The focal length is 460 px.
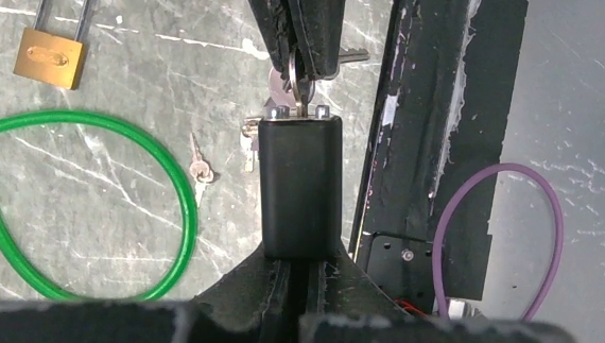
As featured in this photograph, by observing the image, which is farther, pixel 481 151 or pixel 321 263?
pixel 481 151

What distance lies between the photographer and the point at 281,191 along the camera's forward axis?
99mm

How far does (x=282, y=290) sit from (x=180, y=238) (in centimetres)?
38.7

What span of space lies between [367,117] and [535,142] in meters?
0.163

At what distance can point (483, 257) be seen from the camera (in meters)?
0.433

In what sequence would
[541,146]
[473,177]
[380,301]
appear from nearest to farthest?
[380,301] < [473,177] < [541,146]

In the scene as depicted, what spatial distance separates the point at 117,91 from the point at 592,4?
463 millimetres

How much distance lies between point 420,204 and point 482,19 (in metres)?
0.185

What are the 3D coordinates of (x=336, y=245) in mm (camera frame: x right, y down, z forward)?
(8, 17, 103)

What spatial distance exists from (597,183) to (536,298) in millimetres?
126

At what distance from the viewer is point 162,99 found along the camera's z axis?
0.448 metres

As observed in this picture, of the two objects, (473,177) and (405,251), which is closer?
(473,177)

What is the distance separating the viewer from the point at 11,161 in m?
0.460

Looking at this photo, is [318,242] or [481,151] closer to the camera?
[318,242]

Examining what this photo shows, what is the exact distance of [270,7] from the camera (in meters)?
0.099

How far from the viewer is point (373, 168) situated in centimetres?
43.9

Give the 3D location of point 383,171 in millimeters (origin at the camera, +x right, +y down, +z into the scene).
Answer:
(79, 0, 439)

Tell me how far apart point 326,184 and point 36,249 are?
0.457 meters

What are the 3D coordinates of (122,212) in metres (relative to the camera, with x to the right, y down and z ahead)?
(-0.174, 0.040, 0.456)

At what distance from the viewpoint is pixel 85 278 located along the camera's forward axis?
1.513ft

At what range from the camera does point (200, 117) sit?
1.467 feet

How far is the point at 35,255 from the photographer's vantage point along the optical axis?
0.463 m

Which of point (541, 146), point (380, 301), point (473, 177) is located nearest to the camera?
point (380, 301)
